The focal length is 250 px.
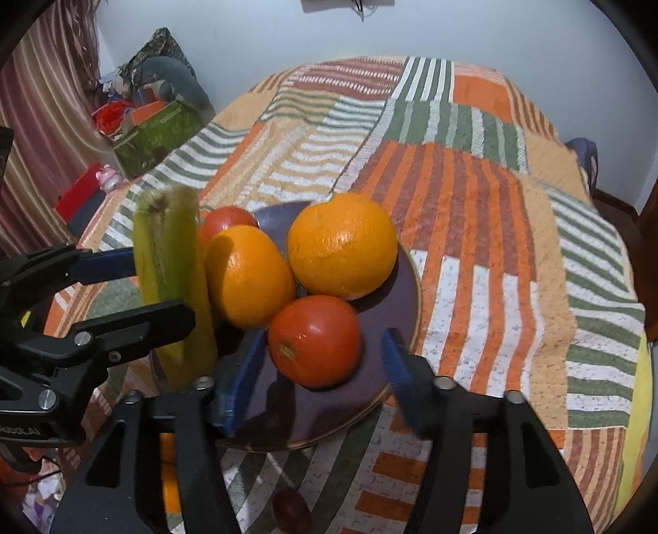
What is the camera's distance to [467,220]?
17.4cm

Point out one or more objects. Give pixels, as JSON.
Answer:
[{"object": "dark round fruit", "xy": [290, 511]}]

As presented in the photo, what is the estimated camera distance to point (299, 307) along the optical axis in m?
0.12

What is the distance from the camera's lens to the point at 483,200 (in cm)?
18.4

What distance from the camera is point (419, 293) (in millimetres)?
137

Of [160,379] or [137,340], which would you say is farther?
[160,379]

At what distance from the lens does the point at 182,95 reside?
104.2 centimetres

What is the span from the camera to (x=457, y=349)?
0.12 m

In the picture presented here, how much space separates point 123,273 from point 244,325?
0.08m

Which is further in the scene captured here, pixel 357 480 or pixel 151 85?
pixel 151 85

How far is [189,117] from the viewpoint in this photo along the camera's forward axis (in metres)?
1.18

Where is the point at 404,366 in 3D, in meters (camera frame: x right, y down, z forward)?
(0.030, 0.034, 0.084)

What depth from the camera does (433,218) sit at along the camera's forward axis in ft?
0.60

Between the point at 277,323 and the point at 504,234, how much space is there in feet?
0.59

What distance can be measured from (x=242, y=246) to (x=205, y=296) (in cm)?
3.2

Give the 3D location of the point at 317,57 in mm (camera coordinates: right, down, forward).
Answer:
(-21, -1029, 893)

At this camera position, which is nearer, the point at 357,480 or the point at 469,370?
the point at 357,480

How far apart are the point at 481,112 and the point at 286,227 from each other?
33.2 cm
